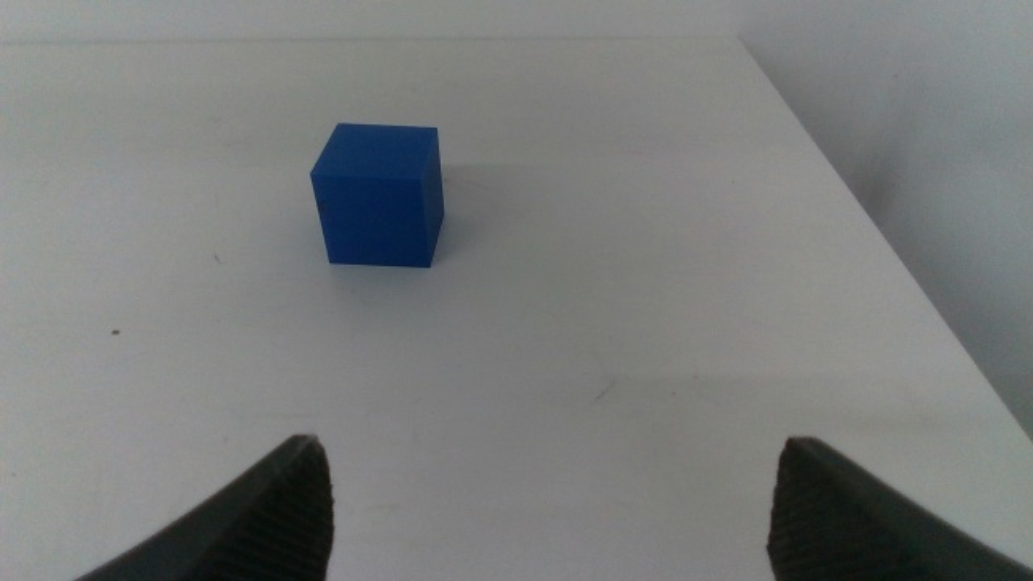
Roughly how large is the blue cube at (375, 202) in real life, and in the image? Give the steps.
Physical size: about 7.0 cm
Endpoints: (373, 265), (379, 126)
Size in pixels = sqrt((379 - 373)^2 + (265 - 126)^2) = 139 px
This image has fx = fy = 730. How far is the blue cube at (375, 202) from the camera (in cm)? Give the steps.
Distance = focal length * physical size / size in pixels = 730 * 7.0 / 139 = 36.8 cm
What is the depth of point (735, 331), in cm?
32.9
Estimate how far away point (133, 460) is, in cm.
27.5
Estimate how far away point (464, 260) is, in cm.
37.2
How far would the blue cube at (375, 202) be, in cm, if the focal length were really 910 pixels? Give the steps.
Distance = focal length * physical size / size in pixels = 910 * 7.0 / 139 = 45.8 cm
